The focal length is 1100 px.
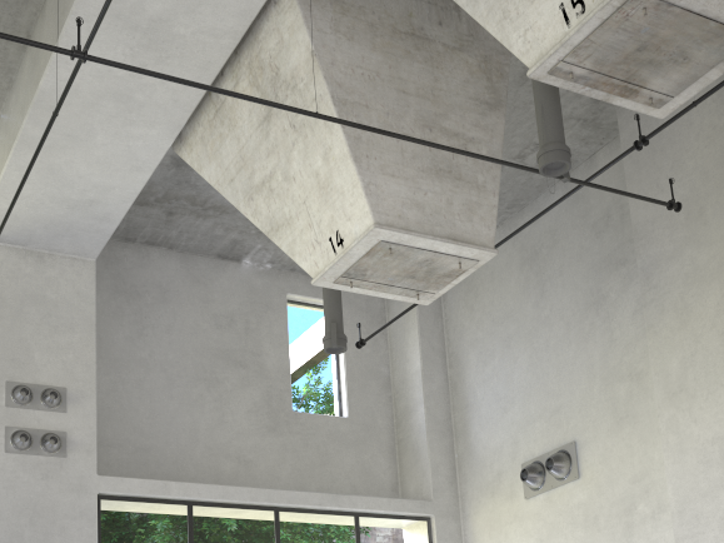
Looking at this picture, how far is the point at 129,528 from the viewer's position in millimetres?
31744

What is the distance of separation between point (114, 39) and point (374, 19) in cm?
222

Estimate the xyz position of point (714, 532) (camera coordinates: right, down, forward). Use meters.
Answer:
(3.34, 2.43, 10.16)

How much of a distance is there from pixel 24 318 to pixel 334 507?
4.38m

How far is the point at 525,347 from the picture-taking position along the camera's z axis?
14.0 m

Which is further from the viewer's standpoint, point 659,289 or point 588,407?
point 588,407

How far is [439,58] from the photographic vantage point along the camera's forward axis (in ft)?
33.1

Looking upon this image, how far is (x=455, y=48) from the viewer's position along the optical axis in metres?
10.2

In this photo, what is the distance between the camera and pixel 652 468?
38.3 feet

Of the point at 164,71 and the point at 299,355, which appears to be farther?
the point at 299,355

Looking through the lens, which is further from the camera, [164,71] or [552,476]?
[552,476]

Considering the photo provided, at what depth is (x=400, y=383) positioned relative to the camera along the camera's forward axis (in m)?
15.7

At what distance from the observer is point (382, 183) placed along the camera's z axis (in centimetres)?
917

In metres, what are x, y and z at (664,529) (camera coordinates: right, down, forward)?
(3.20, 2.68, 11.32)

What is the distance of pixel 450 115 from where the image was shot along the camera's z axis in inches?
388

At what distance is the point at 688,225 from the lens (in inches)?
446

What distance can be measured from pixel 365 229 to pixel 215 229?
586 centimetres

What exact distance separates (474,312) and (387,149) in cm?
618

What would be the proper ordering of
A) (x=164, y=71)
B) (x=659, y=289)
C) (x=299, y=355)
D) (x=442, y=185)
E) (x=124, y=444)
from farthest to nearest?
1. (x=299, y=355)
2. (x=124, y=444)
3. (x=659, y=289)
4. (x=164, y=71)
5. (x=442, y=185)

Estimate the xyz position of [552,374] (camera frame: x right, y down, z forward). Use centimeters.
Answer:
(232, 125, 1346)

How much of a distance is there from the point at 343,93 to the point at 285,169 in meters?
0.96

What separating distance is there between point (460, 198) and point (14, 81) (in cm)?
492

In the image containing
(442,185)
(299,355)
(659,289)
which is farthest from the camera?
(299,355)
